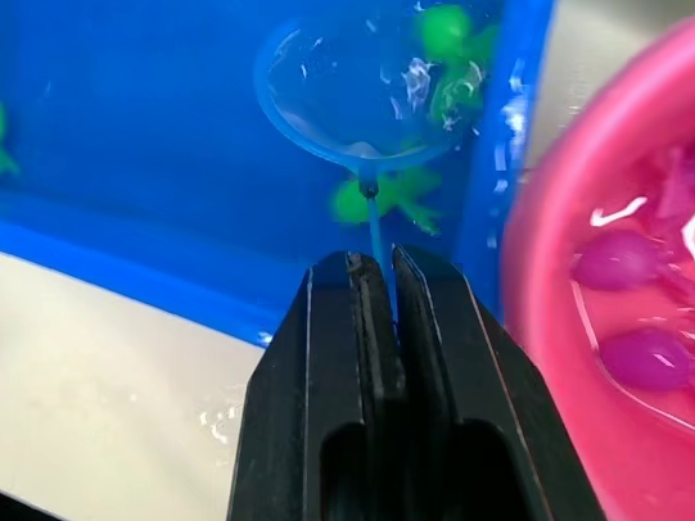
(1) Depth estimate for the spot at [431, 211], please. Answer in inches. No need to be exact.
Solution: 6
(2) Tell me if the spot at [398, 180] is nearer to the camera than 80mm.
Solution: No
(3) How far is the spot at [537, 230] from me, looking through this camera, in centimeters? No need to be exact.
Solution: 10
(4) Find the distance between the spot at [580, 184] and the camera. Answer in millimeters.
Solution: 97
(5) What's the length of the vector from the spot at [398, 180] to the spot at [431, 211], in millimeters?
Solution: 14
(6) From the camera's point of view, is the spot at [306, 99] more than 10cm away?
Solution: Yes
